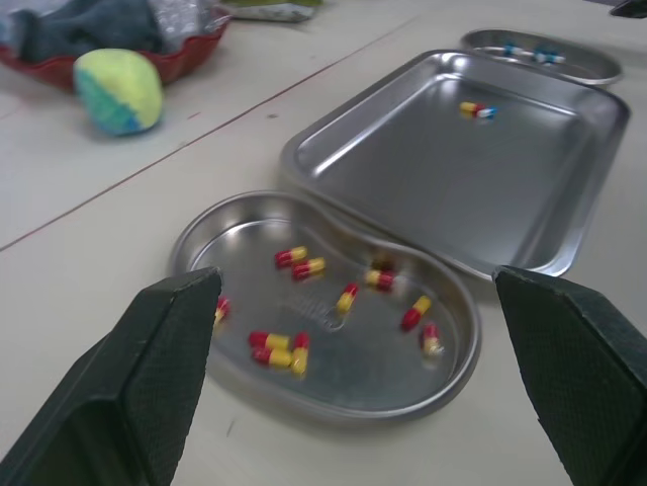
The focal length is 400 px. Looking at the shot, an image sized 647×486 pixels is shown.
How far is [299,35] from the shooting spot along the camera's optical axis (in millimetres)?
521

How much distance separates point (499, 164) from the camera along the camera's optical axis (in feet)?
1.100

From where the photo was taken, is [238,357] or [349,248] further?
[349,248]

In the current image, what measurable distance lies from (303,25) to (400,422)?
0.536 m

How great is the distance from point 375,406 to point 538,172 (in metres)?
0.248

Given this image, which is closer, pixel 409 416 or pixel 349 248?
pixel 409 416

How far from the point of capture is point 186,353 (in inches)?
3.04

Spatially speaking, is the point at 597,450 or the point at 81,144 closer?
the point at 597,450

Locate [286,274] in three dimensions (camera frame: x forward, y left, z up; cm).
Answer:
(24.5, 2.4, -1.8)

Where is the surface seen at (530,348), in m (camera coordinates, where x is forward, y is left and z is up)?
(0.085, -0.044, -0.022)

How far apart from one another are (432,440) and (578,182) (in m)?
0.230

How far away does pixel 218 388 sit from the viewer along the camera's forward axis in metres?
0.191

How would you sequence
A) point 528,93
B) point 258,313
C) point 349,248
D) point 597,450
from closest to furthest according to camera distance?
point 597,450, point 258,313, point 349,248, point 528,93

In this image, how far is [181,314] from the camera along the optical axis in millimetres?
76

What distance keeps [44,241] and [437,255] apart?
9.82 inches

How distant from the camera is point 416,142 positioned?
1.162 feet

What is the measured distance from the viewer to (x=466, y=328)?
0.680ft

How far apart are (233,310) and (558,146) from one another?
320 millimetres

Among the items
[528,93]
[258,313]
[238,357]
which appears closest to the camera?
[238,357]

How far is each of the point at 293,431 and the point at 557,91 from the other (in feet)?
1.366

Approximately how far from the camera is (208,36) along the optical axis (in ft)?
1.302

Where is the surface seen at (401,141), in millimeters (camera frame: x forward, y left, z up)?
(355, -67, 93)

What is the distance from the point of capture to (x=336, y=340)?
215 mm
